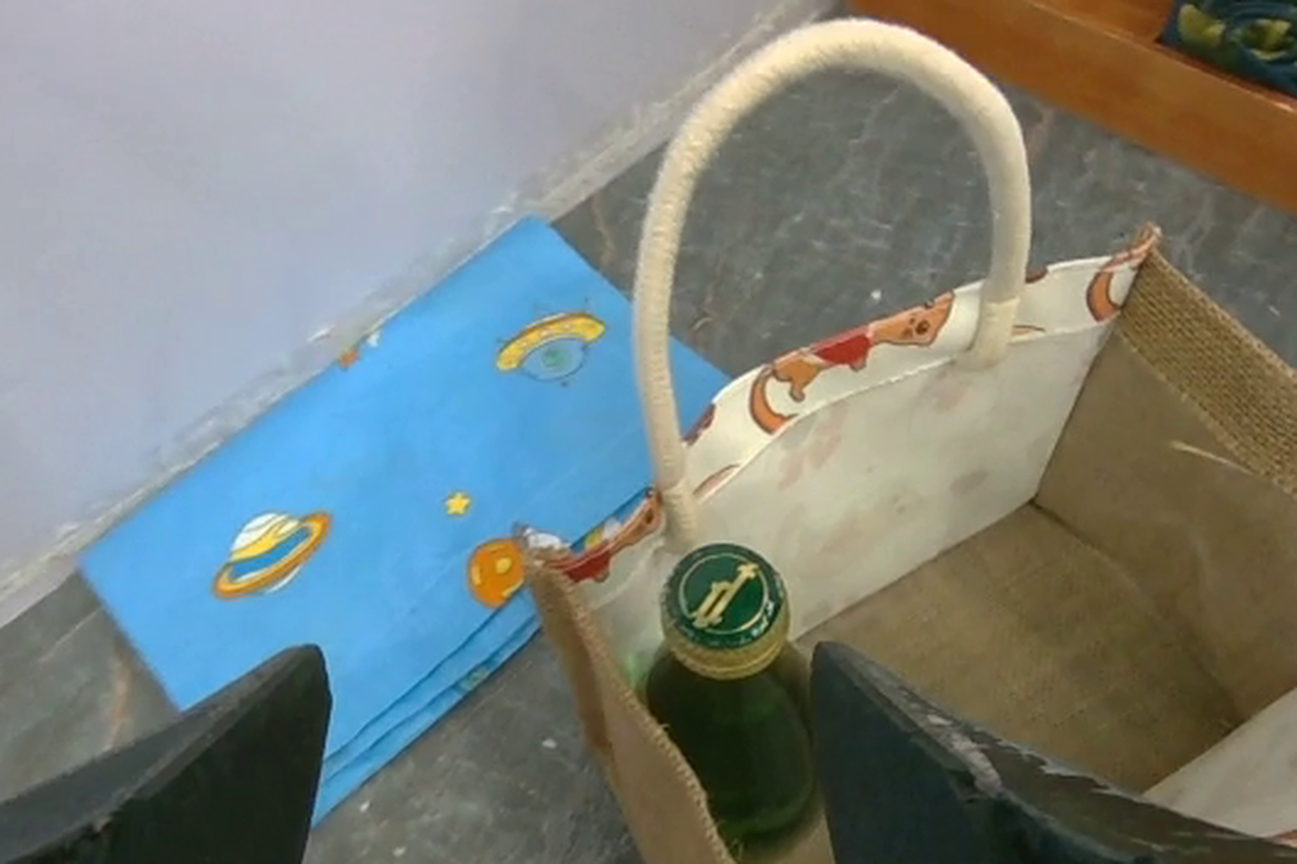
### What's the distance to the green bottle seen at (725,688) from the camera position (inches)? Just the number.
8.9

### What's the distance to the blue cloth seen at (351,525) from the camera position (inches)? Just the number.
17.2

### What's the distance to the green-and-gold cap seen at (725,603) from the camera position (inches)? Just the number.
8.0

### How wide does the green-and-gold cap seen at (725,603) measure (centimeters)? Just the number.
2.6

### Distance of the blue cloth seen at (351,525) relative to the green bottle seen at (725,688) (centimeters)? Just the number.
25.6

